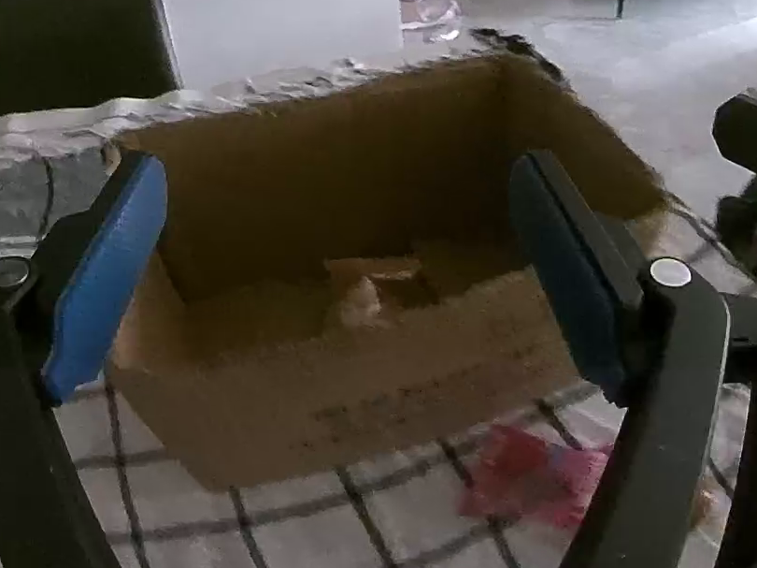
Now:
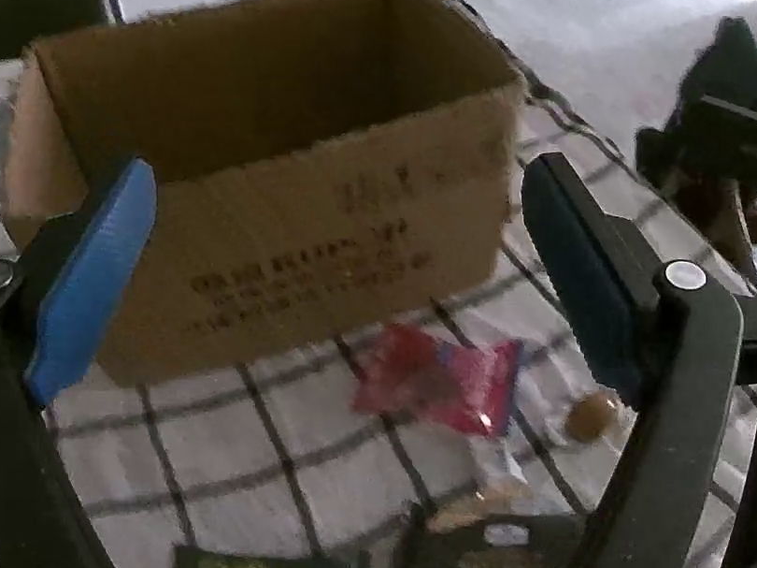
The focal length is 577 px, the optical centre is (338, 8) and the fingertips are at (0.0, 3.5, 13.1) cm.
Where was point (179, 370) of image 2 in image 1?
[275, 474]
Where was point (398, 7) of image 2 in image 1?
[516, 97]
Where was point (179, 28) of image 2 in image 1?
[281, 121]
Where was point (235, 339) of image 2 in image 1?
[340, 448]
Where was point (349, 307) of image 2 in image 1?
[460, 415]
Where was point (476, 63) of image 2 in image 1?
[605, 163]
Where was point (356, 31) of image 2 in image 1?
[468, 122]
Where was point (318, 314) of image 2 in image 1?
[429, 424]
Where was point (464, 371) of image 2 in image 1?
[575, 475]
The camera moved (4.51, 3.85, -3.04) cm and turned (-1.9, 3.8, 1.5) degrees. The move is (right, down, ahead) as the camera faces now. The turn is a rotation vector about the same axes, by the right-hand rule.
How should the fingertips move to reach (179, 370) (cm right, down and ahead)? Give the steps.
In image 1: (275, 474)
Lens distortion: too large to triangulate
Depth ~ 25.8 cm
Right of the camera ~ -8.5 cm
Down from the camera ~ 19.4 cm
Offset = (right, down, depth) - fingertips = (-8.5, 19.4, 25.8) - (0.0, 3.5, 13.1) = (-8.5, 15.9, 12.7) cm
Between the fingers? no
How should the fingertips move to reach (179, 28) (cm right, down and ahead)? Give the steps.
In image 1: (281, 121)
Lens distortion: small
Corrected for the turn = (281, 121) rotated by (1.9, -3.8, -1.5) degrees = (245, 104)
Shift in y = 104 - 28 = 76 px
Pixels from centre = 104 - 8 = 96 px
Depth = (focal length * move down - pixels from centre * move ahead) / shift = (577 * 3.85 - 96 * (-3.04)) / 76 = (2221.45 - (-291.84)) / 76 = 2513.29 / 76 = 33.1 cm
Right of the camera ~ -9.3 cm
Down from the camera ~ 1.1 cm
Offset = (right, down, depth) - fingertips = (-9.3, 1.1, 33.1) - (0.0, 3.5, 13.1) = (-9.3, -2.4, 20.0) cm
Between the fingers? no
